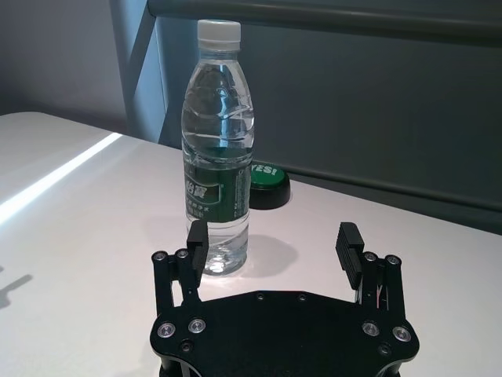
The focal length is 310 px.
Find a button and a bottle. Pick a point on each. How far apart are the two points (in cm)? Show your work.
Button: pixel (267, 184), depth ≈ 41.1 cm
Bottle: pixel (217, 156), depth ≈ 24.4 cm
Difference across the image ≈ 5.1 cm
Depth difference = 41.1 − 24.4 = 16.7 cm
Straight-line distance = √(difference across the image² + depth difference²) = √(5.1² + 16.7²) = 17.5 cm
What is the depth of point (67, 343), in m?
0.241
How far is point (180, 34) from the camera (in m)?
0.720
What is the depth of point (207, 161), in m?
0.246
